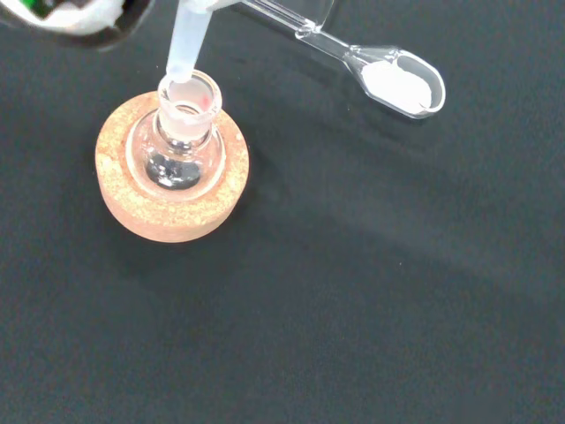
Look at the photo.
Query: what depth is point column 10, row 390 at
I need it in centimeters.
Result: 25.7 centimeters
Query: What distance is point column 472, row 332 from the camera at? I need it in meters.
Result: 0.329 meters
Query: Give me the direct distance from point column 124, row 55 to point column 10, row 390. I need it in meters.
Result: 0.192 meters
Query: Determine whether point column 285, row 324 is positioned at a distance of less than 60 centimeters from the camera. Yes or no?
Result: Yes
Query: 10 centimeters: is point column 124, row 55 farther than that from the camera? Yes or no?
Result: Yes
